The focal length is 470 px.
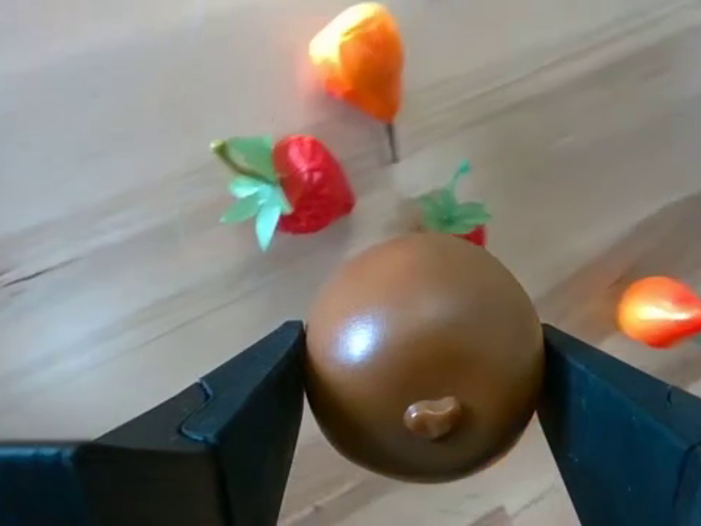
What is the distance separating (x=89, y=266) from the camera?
0.522 ft

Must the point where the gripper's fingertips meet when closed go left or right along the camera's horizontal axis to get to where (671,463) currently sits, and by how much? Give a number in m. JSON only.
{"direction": "right", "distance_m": 0.026}

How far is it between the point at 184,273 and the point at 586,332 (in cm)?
17.1

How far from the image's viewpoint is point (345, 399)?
0.085m

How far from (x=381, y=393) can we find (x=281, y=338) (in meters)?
0.025

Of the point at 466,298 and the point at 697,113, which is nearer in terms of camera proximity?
the point at 466,298

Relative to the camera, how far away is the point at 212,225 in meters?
0.168

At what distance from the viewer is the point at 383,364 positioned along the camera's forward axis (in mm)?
82

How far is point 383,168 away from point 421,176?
1.6 centimetres

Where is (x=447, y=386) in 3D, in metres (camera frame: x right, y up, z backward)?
(0.017, -0.021, -0.081)

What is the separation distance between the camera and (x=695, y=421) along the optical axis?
60 mm

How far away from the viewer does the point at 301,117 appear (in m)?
0.173

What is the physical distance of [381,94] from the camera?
0.159 m

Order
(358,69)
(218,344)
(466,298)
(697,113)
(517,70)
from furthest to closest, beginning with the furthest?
(697,113) > (517,70) > (218,344) > (358,69) > (466,298)

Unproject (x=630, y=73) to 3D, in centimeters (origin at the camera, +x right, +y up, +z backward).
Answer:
(12.5, 8.5, -20.5)

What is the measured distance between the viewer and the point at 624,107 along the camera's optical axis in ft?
0.674

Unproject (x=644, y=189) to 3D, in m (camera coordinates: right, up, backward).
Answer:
(0.135, 0.034, -0.211)

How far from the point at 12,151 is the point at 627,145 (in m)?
0.238

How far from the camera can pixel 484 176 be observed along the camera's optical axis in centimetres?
19.1

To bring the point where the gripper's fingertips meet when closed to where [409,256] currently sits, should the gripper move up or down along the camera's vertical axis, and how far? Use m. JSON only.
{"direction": "up", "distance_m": 0.021}

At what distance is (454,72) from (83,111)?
133 millimetres

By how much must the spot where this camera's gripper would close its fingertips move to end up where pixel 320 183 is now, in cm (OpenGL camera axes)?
(-2.4, 4.5, -4.3)

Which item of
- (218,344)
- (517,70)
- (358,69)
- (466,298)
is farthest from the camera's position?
(517,70)

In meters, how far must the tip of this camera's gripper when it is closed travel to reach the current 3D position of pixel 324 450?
0.093

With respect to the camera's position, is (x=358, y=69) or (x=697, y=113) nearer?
(x=358, y=69)

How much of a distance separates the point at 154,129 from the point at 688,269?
24.1 cm

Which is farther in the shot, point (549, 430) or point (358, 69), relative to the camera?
point (358, 69)
